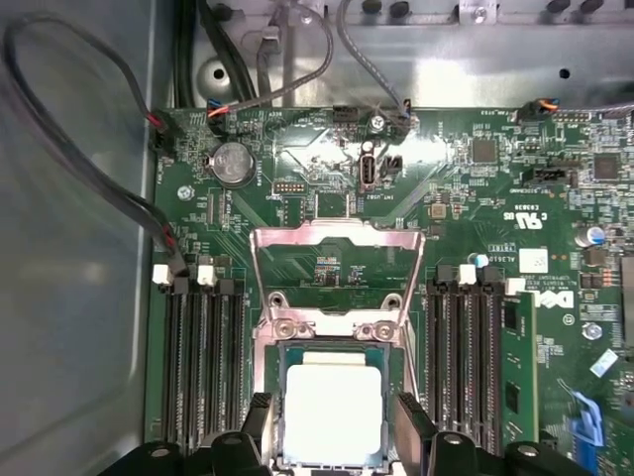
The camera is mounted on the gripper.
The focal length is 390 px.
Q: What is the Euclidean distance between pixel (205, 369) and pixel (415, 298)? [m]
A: Approx. 0.105 meters.
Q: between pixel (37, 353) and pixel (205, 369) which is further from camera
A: Pixel (205, 369).
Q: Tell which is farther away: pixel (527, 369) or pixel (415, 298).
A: Pixel (415, 298).
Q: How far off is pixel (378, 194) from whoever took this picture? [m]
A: Approx. 0.191 meters.
